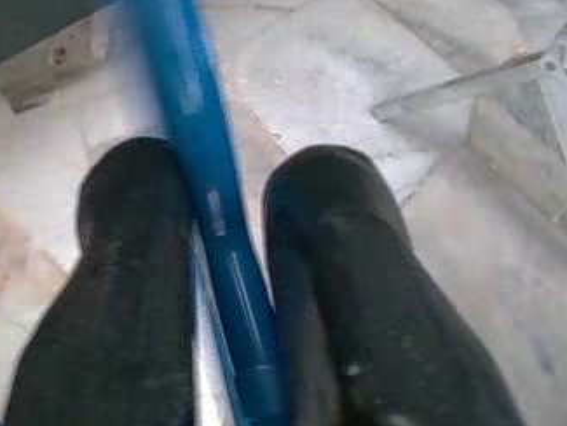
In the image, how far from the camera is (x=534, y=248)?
845 millimetres

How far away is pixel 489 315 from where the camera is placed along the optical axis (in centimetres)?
81.2

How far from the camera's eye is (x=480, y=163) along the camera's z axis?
88.7cm

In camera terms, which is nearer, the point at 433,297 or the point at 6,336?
the point at 433,297

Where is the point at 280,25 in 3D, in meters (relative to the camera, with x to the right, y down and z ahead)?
(-0.005, -0.260, 0.972)

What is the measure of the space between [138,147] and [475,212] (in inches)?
31.50

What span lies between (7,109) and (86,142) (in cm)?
12.9

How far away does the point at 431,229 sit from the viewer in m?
0.851

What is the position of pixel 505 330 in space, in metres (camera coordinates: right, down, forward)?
(0.231, 0.123, 0.805)

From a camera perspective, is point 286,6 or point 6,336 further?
point 286,6

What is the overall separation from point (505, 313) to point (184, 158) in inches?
30.31

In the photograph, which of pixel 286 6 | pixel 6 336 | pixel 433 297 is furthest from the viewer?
pixel 286 6

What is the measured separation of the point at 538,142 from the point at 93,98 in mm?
563

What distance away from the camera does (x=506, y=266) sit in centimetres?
83.5

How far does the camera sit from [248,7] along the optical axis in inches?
38.80

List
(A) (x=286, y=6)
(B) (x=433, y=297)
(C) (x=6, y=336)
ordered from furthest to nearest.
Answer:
(A) (x=286, y=6)
(C) (x=6, y=336)
(B) (x=433, y=297)

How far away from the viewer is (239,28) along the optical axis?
3.185ft

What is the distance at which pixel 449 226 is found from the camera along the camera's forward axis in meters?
0.854

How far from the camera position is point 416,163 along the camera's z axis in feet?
2.906

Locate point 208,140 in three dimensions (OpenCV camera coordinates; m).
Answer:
(-0.010, -0.010, 0.094)

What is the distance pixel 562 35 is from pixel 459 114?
308 millimetres

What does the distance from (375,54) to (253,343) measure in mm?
895
